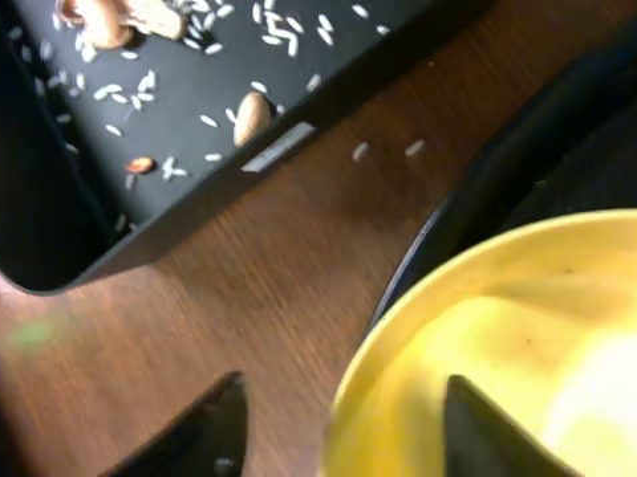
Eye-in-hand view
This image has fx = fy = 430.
Prompt: Looking at this photo, what's the depth of the yellow bowl located at x=580, y=346 in centimetres? No need to be exact.
Response: I'd estimate 11 cm.

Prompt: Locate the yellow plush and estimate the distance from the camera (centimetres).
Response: This photo doesn't show any yellow plush.

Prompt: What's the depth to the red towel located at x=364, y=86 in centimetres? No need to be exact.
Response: There isn't a red towel in this view.

